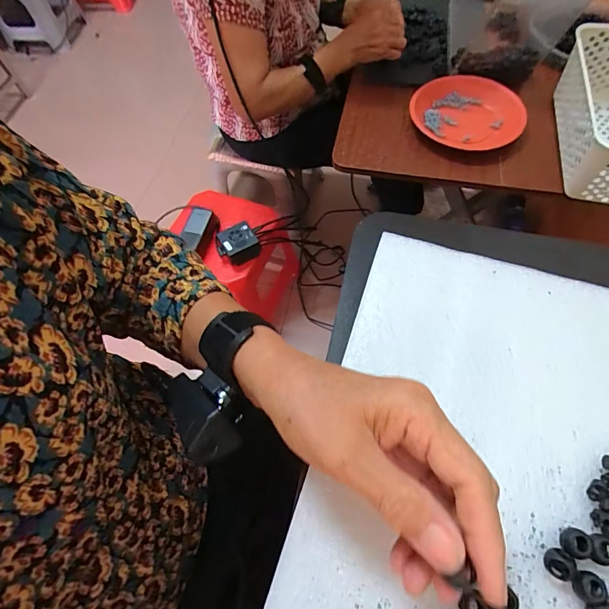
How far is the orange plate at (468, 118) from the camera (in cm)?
71.7
